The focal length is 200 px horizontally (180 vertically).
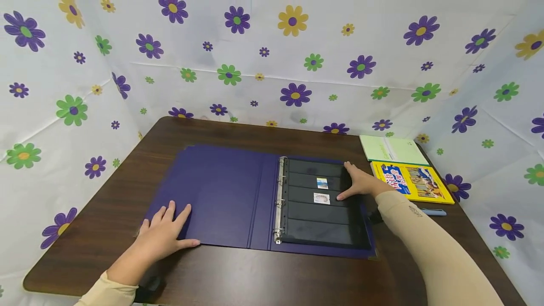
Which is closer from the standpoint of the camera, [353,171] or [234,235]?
[234,235]

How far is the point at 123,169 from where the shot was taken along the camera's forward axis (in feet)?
1.903

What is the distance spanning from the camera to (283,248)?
447 mm

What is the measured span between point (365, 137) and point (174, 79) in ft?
2.317

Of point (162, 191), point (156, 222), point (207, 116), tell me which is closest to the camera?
point (156, 222)

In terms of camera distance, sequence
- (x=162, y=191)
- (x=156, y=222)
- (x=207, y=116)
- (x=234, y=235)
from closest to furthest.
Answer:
(x=156, y=222)
(x=234, y=235)
(x=162, y=191)
(x=207, y=116)

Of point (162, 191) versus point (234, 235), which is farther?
point (162, 191)

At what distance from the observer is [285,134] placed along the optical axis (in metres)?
0.746

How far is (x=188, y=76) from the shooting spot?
1.997 feet

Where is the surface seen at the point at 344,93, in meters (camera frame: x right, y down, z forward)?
(0.225, -0.208, 0.617)

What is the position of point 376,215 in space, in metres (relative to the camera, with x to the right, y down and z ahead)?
(0.255, 0.171, 0.487)

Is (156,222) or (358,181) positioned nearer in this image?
(156,222)

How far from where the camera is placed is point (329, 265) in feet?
1.434

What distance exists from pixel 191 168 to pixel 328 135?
509 mm

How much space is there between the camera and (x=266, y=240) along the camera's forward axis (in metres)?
0.457

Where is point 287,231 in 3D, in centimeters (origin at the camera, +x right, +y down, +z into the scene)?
(3.6, 20.7, 47.0)

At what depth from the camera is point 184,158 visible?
1.969 feet

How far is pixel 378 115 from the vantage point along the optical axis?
0.683 metres

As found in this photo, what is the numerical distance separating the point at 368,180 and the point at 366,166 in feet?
0.520

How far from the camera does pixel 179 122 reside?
74.6cm

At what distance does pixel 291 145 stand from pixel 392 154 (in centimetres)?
36.5

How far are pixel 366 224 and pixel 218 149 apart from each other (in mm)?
483

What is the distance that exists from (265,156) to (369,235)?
0.372m
